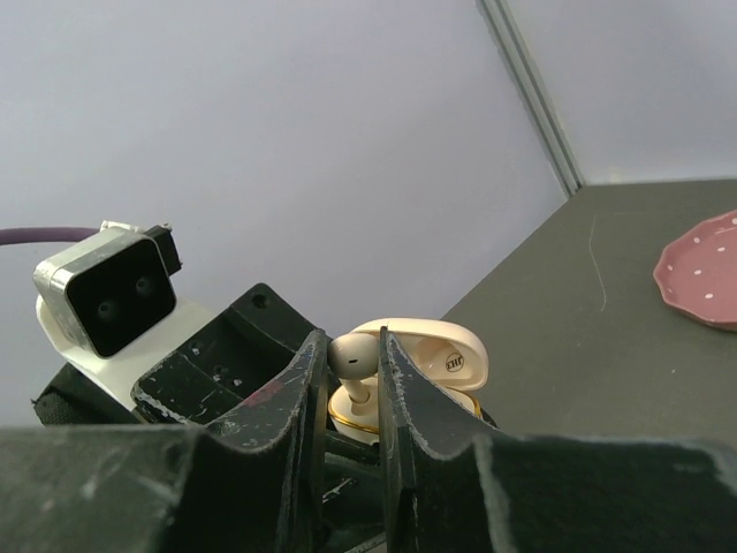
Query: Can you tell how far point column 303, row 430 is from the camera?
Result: 74 millimeters.
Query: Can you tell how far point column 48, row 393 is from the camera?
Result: 225 millimeters.
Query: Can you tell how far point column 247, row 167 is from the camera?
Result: 619 millimeters.
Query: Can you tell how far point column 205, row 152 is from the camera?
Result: 595 millimeters.
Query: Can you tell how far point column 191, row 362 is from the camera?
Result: 187 millimeters.
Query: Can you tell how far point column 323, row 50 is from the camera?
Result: 639 millimeters.
